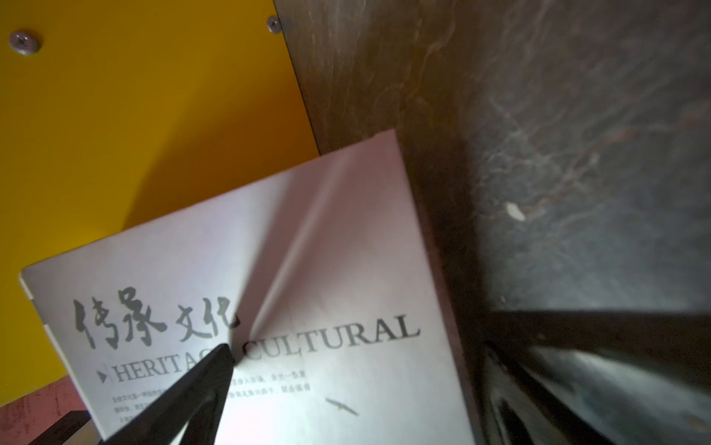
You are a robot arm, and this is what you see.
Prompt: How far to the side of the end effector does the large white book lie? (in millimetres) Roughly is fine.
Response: 20 to the left

